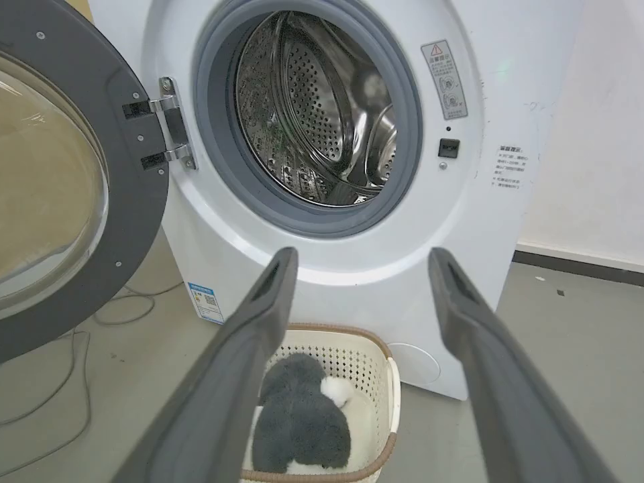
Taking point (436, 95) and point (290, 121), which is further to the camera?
point (290, 121)

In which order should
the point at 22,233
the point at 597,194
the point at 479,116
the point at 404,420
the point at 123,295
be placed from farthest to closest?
the point at 123,295
the point at 597,194
the point at 404,420
the point at 22,233
the point at 479,116

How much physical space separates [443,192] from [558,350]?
552 millimetres

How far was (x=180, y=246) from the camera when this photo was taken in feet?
2.253

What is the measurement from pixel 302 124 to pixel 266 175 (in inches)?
12.97

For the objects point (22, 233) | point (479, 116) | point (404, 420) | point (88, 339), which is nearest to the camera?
point (479, 116)

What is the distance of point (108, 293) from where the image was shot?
527mm

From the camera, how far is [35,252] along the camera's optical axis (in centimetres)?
41.7

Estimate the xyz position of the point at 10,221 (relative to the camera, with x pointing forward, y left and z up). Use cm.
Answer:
(39.6, 35.4, 2.3)

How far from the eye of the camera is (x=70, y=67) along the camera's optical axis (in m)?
0.407

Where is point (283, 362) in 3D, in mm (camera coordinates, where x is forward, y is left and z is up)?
(606, 69, -219)

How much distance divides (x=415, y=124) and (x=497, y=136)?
0.308 feet

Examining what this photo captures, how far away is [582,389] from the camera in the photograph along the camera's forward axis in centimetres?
59.7

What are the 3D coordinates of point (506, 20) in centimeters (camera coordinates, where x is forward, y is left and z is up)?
(27.8, -16.8, 20.4)

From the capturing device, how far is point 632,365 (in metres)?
0.623

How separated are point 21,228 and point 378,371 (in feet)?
1.761

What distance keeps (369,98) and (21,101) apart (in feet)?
2.015

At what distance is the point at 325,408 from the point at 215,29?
558mm

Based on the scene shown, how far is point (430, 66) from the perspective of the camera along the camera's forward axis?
1.119ft

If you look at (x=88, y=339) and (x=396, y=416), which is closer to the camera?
(x=396, y=416)

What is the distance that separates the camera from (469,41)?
30.1 centimetres

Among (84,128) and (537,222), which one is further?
(537,222)

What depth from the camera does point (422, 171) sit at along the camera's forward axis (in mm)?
408
